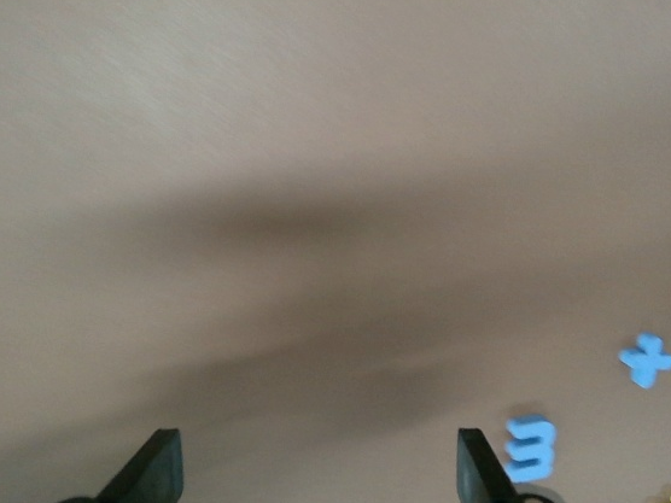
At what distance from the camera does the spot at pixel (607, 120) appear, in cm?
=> Depth: 21.7 cm.
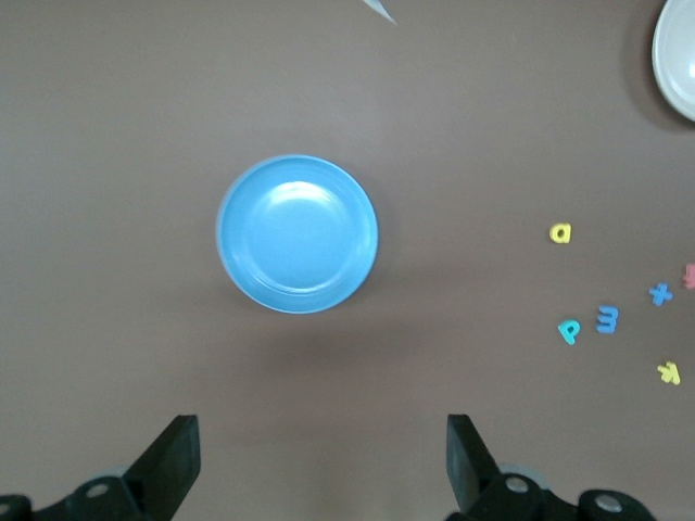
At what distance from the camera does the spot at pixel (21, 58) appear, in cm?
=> Depth: 49.2 cm.
